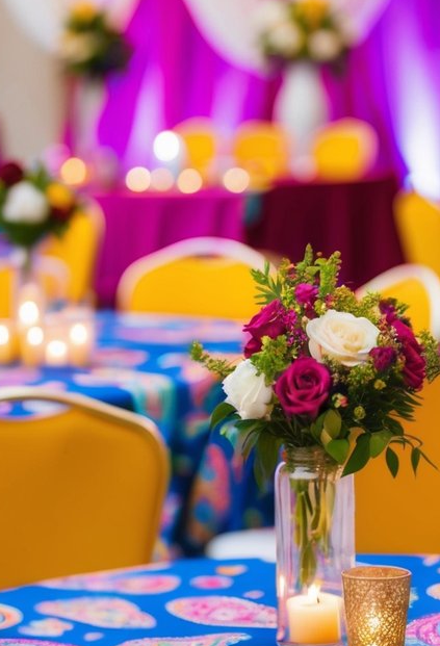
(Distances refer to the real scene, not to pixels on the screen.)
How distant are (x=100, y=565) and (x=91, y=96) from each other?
28.6 feet

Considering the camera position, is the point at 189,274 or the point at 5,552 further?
the point at 189,274

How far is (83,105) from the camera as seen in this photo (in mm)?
11230

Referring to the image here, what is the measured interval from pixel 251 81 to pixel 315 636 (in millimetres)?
8850

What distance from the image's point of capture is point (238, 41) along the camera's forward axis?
31.8ft

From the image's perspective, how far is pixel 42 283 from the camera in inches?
183

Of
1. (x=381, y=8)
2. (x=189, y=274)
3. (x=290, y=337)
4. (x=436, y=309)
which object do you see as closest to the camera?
(x=290, y=337)

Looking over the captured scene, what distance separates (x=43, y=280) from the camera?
4.83m

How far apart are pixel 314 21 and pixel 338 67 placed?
249 millimetres

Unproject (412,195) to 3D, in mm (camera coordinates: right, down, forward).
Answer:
(752, -499, 6838)

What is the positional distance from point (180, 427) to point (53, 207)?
0.69m

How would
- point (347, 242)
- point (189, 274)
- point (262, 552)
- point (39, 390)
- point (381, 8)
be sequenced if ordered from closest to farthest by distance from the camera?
point (39, 390) → point (262, 552) → point (189, 274) → point (347, 242) → point (381, 8)

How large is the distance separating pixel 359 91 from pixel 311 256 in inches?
328

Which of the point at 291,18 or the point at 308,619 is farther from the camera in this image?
the point at 291,18

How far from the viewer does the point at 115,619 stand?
2.03m

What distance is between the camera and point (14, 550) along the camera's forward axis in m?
2.67

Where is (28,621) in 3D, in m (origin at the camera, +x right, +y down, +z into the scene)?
(-0.22, 0.35, 2.01)

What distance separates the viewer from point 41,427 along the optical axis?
8.56 ft

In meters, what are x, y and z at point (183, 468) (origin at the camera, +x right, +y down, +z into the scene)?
(-0.07, 0.29, 3.49)

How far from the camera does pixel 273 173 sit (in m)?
8.60

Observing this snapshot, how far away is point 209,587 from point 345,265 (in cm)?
586

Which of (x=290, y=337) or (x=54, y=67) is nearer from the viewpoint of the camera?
(x=290, y=337)

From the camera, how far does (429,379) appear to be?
6.16 ft
